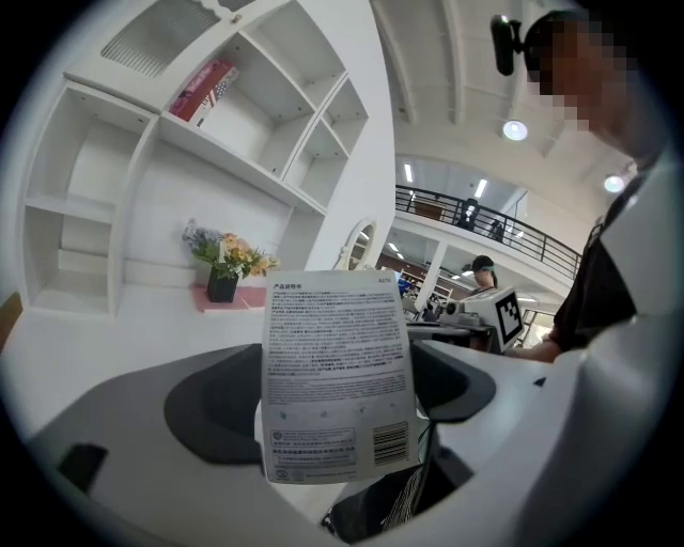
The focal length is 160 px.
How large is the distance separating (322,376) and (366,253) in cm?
187.6

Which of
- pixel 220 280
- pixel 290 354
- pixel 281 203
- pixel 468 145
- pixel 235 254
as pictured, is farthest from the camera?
pixel 468 145

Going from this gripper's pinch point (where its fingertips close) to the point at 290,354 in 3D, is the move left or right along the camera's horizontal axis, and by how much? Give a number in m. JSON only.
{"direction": "left", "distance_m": 0.038}

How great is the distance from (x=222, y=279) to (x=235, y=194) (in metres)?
0.364

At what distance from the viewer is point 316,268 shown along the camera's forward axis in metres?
1.279

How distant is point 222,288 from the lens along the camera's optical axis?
1.714 feet

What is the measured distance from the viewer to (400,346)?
0.095 metres

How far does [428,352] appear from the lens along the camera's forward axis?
7.7 cm

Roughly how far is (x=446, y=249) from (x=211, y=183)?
4238 mm

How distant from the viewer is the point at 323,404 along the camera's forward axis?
0.077 m

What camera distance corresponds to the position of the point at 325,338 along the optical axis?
9.6cm

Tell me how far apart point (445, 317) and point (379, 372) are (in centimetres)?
17.2

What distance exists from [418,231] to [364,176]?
295.5 cm

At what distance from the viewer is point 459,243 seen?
3269 mm

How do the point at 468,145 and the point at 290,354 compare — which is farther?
the point at 468,145

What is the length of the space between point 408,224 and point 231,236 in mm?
4124

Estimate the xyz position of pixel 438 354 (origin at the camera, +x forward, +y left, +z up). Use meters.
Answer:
(0.072, -0.053, -0.045)

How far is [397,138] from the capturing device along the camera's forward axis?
395.7 centimetres

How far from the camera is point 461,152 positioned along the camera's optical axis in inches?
125.53

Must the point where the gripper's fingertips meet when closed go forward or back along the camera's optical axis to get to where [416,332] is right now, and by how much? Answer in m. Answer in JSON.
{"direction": "forward", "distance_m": 0.051}

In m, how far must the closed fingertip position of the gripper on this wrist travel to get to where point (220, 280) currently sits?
0.587

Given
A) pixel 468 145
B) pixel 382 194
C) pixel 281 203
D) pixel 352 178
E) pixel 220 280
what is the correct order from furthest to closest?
pixel 468 145 > pixel 382 194 > pixel 352 178 > pixel 281 203 > pixel 220 280

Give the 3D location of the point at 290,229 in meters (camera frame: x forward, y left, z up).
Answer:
(0.851, 0.270, 0.221)

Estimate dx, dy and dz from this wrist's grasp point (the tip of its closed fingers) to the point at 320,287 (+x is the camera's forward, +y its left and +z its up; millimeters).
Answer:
(2, 22, 40)

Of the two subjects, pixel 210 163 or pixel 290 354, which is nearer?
pixel 290 354

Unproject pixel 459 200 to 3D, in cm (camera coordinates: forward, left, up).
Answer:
(341.5, -308.6, 178.3)

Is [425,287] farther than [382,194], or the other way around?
[425,287]
